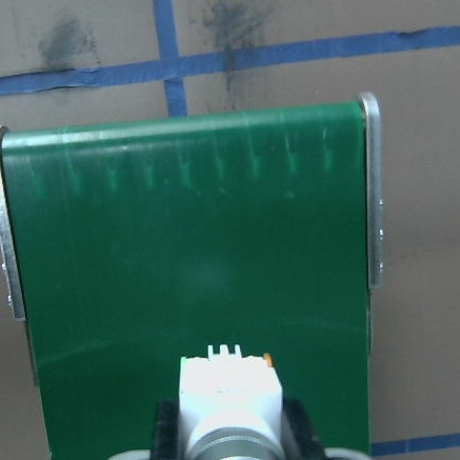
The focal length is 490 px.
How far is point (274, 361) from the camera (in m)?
0.22
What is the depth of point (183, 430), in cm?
13.9
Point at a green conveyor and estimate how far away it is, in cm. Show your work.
Location: (172, 237)
Endpoints: (15, 308), (367, 281)
Apparent span = √((367 − 15)² + (308 − 281)²) = 353 px
True span ≈ 15.3 cm
Depth = focal length × true span ÷ apparent span = 490 × 15.3 ÷ 353 = 21.2 cm
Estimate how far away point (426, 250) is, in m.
0.28
